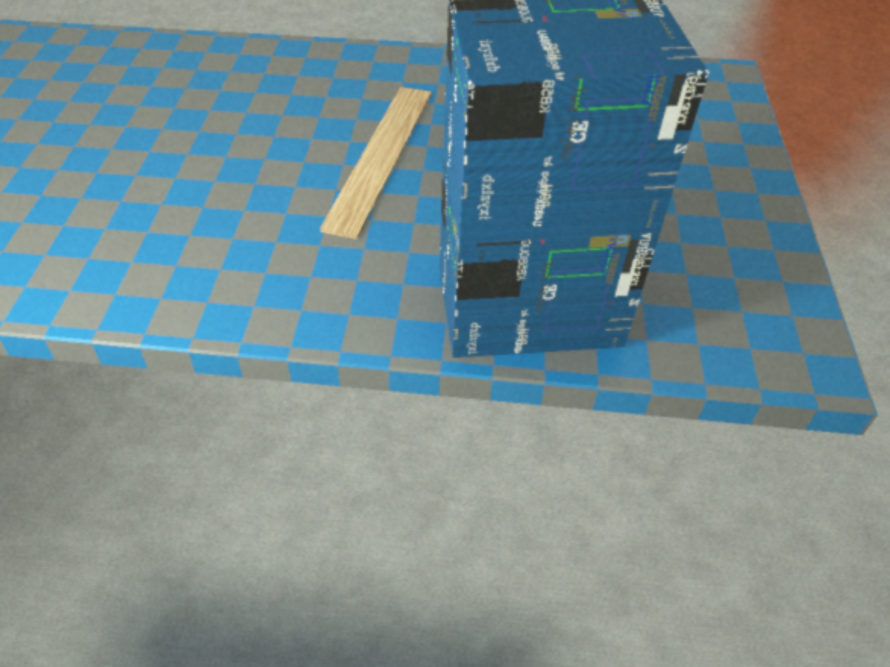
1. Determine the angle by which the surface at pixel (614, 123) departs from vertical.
approximately 0 deg
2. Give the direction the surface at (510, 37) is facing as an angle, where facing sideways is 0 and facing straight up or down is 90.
approximately 90 deg
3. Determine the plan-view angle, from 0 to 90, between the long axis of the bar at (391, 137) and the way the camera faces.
approximately 13 deg
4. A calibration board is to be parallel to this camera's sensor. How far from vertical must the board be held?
approximately 48 deg
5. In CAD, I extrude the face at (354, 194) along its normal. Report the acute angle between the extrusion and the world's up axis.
approximately 0 deg
